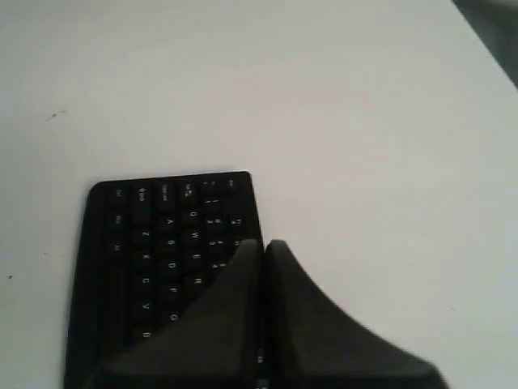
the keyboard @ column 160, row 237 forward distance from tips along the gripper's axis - 17.5 centimeters
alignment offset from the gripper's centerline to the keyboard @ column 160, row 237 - Left 7.6 centimeters / down 7.8 centimeters
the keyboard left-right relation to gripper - Left
